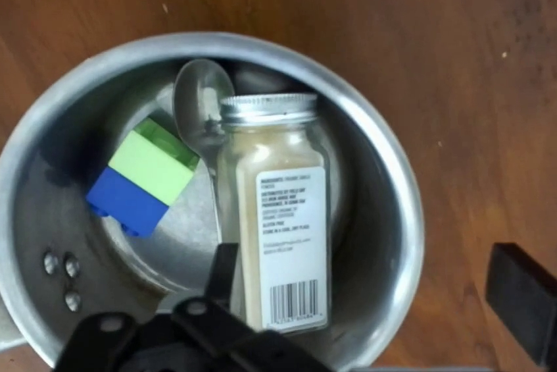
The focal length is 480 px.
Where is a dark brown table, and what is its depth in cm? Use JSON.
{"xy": [510, 132], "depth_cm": 24.9}
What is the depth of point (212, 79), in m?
0.19
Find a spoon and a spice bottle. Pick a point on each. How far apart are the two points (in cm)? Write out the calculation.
Spoon: at (200, 110), depth ≈ 19.9 cm
Spice bottle: at (283, 232), depth ≈ 19.9 cm
Offset in the image plane ≈ 6.1 cm
Depth offset = 19.9 − 19.9 = 0.0 cm
Total distance = √(offset in the image plane² + depth offset²) = √(6.1² + 0.0²) = 6.1 cm
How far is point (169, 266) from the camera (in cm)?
25.8
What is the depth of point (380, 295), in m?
0.19
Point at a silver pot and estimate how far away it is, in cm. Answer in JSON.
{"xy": [411, 232], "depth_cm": 17.0}
